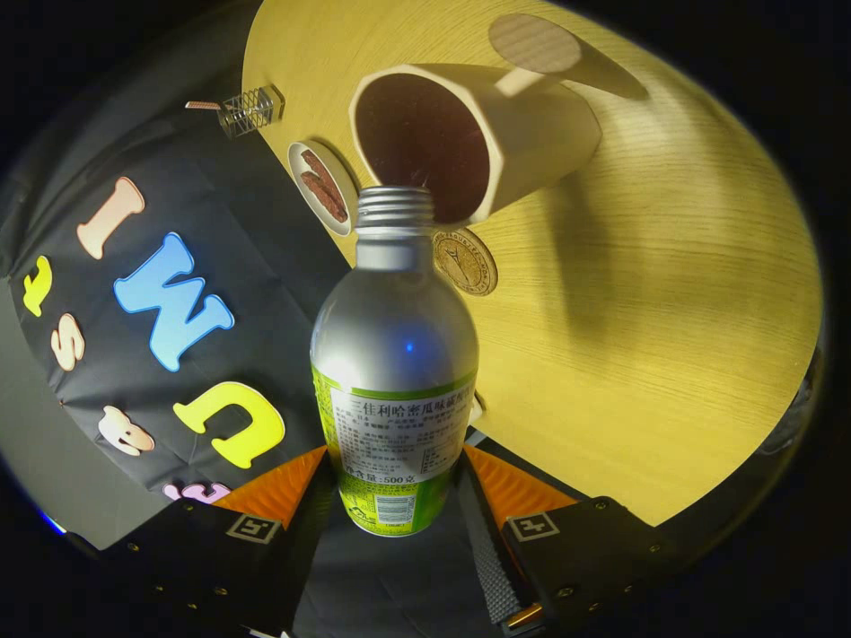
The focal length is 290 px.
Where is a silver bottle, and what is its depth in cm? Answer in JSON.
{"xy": [395, 360], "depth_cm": 8.6}
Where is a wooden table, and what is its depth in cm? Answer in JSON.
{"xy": [647, 341], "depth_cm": 18.8}
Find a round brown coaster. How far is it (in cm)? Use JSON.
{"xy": [465, 261], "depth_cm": 33.4}
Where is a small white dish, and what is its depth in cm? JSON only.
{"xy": [323, 189], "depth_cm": 44.2}
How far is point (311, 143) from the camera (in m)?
0.35
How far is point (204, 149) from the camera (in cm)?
54.8
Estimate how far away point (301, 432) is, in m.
0.81
